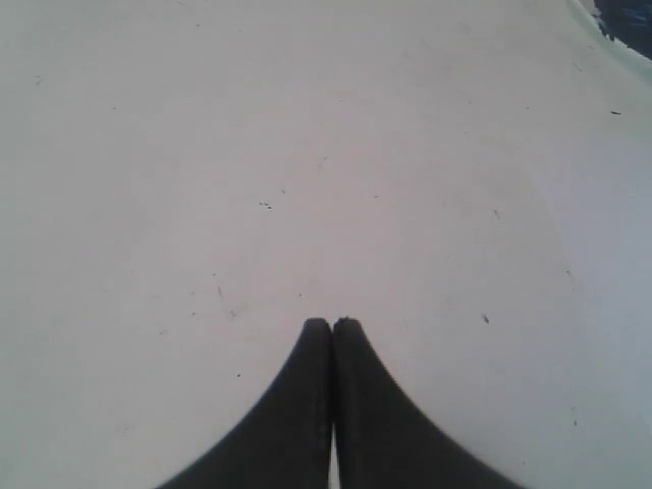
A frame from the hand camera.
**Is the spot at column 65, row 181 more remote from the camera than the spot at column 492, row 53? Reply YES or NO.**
NO

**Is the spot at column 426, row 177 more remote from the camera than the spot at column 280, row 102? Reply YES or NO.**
NO

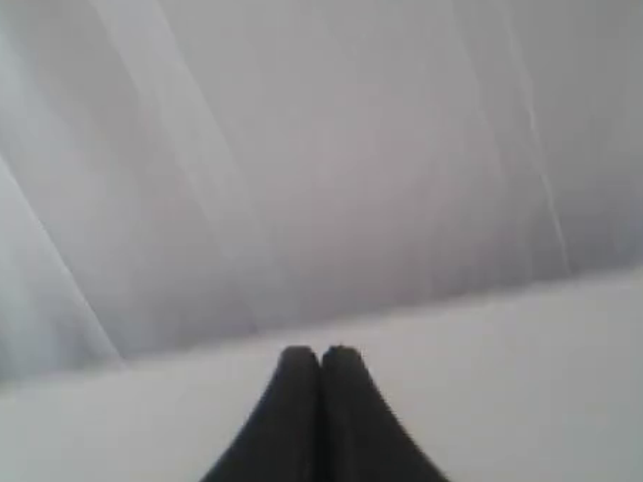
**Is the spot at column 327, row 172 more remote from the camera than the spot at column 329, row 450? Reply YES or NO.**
YES

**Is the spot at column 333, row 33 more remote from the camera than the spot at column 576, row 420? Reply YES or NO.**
YES

